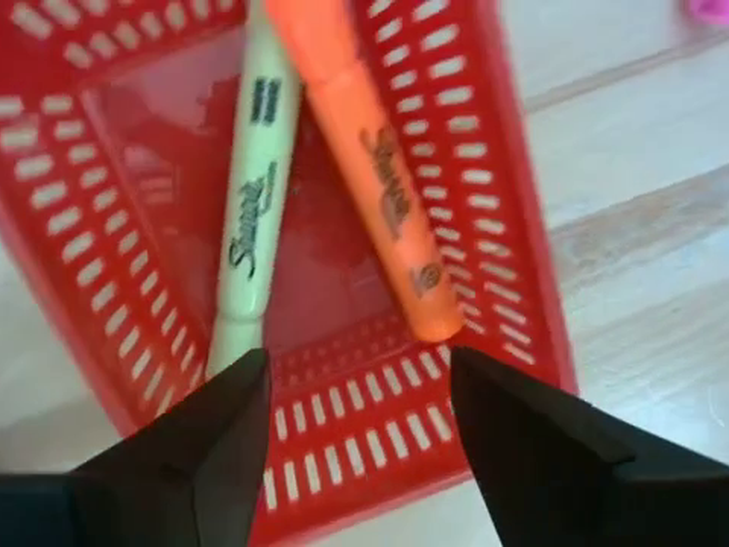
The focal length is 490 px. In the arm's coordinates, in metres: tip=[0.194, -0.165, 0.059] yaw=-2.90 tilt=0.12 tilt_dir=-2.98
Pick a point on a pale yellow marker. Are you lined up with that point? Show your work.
Pale yellow marker: at (248, 213)
Going straight down, the gripper lands at: (312, 258)
Error right in the picture: about -0.022 m
Error up in the picture: about 0.022 m
Picture right, in the arm's axes = (cos(yaw), sin(yaw)) = (cos(-2.90), sin(-2.90)) = (-0.971, -0.239)
Picture up, in the arm's axes = (-sin(yaw), cos(yaw)) = (0.239, -0.971)
Move = error right * picture right + error up * picture up = -0.022 * (-0.971, -0.239) + 0.022 * (0.239, -0.971) = (0.027, -0.016) m
Goal = tip + move = (0.194, -0.165) + (0.027, -0.016) = (0.221, -0.181) m
Length of the move = sqrt(0.027^2 + (-0.016)^2) = 0.031 m
Lined up (within 0.02 m)? 0.031 >= 0.02, so no
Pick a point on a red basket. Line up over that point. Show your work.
Red basket: at (59, 228)
Going straight down, the gripper lands at: (312, 258)
Error right in the picture: about -0.075 m
Error up in the picture: about 0.022 m
Picture right, in the arm's axes = (cos(yaw), sin(yaw)) = (cos(-2.90), sin(-2.90)) = (-0.971, -0.239)
Picture up, in the arm's axes = (-sin(yaw), cos(yaw)) = (0.239, -0.971)
Move = error right * picture right + error up * picture up = -0.075 * (-0.971, -0.239) + 0.022 * (0.239, -0.971) = (0.078, -0.003) m
Goal = tip + move = (0.194, -0.165) + (0.078, -0.003) = (0.272, -0.168) m
Length of the move = sqrt(0.078^2 + (-0.003)^2) = 0.078 m
Already lined up (within 0.02 m)? 0.078 >= 0.02, so no
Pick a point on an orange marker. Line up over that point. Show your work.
Orange marker: at (374, 160)
Going straight down, the gripper lands at: (312, 258)
Error right in the picture: about 0.014 m
Error up in the picture: about 0.039 m
Picture right, in the arm's axes = (cos(yaw), sin(yaw)) = (cos(-2.90), sin(-2.90)) = (-0.971, -0.239)
Picture up, in the arm's axes = (-sin(yaw), cos(yaw)) = (0.239, -0.971)
Move = error right * picture right + error up * picture up = 0.014 * (-0.971, -0.239) + 0.039 * (0.239, -0.971) = (-0.004, -0.041) m
Goal = tip + move = (0.194, -0.165) + (-0.004, -0.041) = (0.190, -0.206) m
Length of the move = sqrt((-0.004)^2 + (-0.041)^2) = 0.041 m
Already lined up (within 0.02 m)? 0.041 >= 0.02, so no
